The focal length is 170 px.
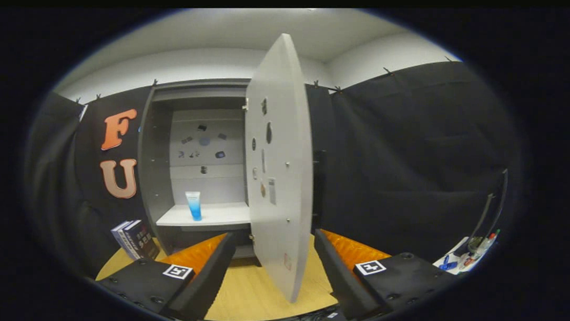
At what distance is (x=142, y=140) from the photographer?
0.424 metres

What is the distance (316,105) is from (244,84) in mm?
797

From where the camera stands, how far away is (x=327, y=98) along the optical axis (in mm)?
1326

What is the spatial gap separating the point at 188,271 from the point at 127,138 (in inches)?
48.57

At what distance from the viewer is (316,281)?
515mm

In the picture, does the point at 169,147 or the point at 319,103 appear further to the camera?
the point at 319,103

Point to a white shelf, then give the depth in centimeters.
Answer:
[219,215], 60.2 centimeters

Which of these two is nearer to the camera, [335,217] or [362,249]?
[362,249]

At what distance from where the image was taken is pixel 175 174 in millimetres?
707

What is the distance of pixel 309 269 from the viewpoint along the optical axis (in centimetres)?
60.0

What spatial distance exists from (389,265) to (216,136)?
855 mm

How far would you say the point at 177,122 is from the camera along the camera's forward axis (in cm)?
70.5

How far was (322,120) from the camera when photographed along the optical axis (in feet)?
4.242

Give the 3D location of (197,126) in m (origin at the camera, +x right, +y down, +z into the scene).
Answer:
(-0.419, -0.203, 0.752)

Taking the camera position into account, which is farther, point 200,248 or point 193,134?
point 193,134

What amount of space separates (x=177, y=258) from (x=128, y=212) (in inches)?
46.48

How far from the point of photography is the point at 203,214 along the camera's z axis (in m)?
0.586

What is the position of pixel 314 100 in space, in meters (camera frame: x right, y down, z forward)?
(0.235, -0.548, 1.276)
